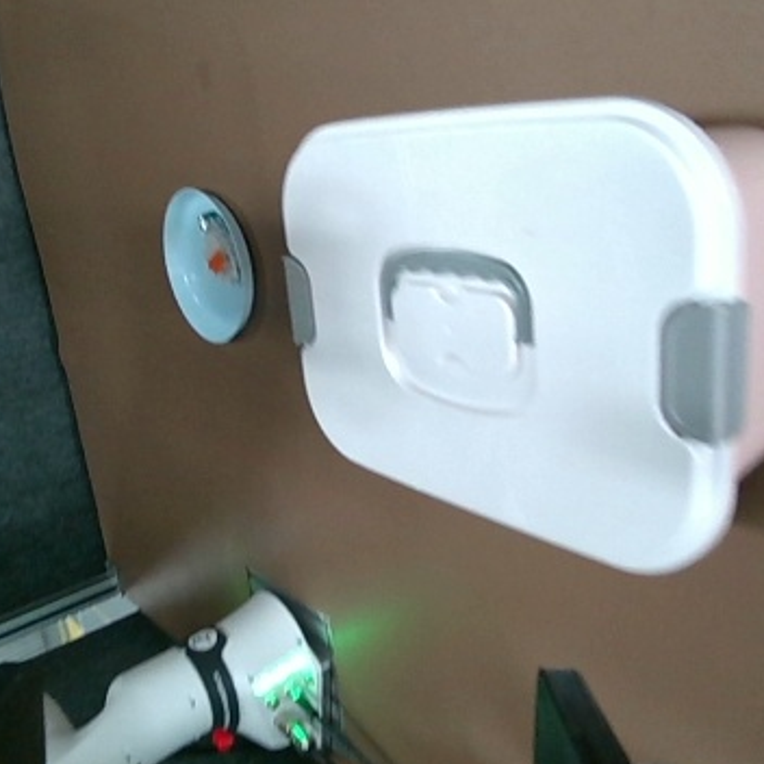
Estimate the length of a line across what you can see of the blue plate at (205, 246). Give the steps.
Actual size ≈ 18.2 cm
Edge pixels: (184, 190), (233, 336)
Size in the image = √((233 − 184)² + (336 − 190)²) = 154 px
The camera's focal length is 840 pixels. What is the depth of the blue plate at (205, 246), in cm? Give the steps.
Depth = focal length × actual size / size in the image = 840 × 18.2 / 154 = 99.3 cm
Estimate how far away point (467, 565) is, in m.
0.789
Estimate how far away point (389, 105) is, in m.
0.707
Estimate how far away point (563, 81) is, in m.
0.568
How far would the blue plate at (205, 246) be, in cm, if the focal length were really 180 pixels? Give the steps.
Depth = focal length × actual size / size in the image = 180 × 18.2 / 154 = 21.3 cm
